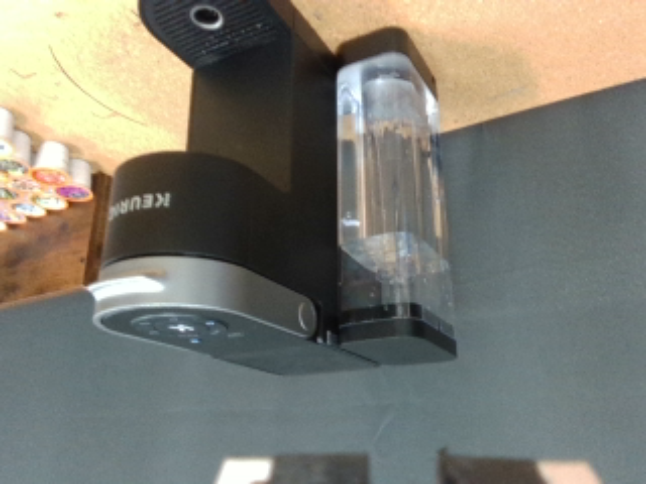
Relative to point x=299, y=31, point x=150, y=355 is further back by 33.0 cm.
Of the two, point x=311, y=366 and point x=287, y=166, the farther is point x=311, y=366.
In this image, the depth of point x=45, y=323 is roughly 105.0 cm.
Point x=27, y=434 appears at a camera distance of 98.3 cm.
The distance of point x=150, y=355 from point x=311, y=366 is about 39.0 cm.
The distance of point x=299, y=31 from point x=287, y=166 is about 14.6 cm.
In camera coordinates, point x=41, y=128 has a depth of 77.6 cm.
